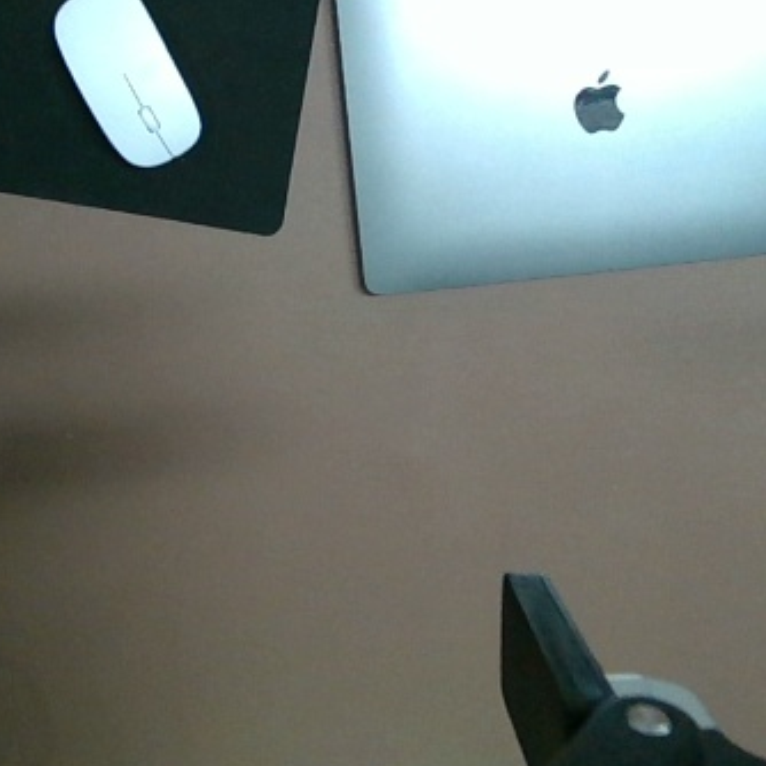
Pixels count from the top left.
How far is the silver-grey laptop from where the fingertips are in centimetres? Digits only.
44.7
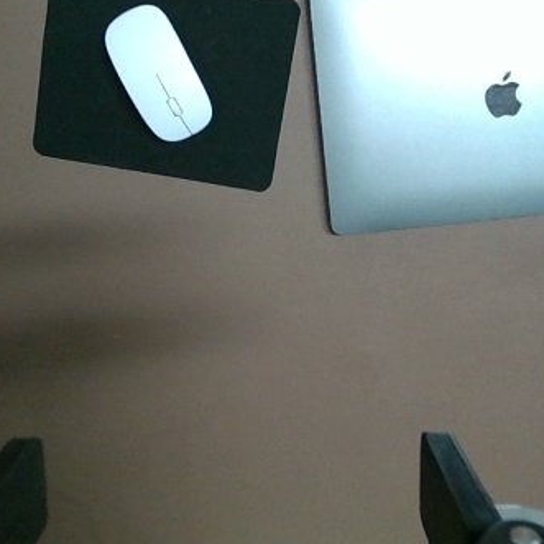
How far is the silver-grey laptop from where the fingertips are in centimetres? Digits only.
44.2
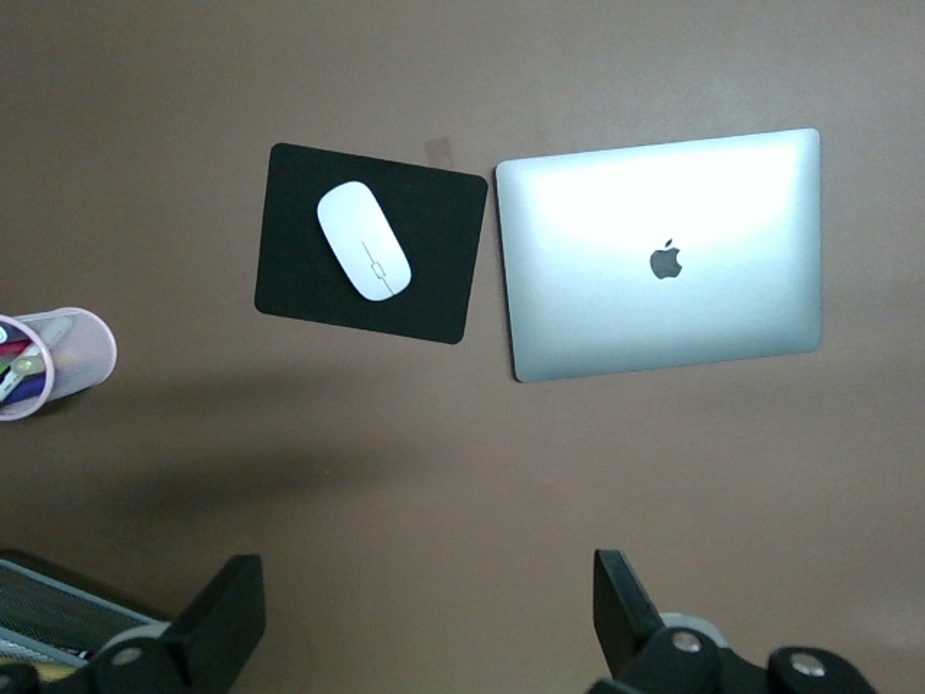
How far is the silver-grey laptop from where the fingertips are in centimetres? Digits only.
44.1
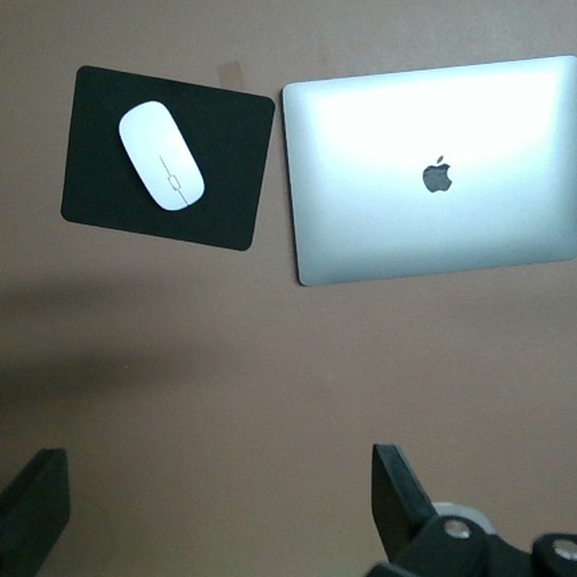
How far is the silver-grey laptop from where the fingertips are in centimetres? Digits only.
44.6
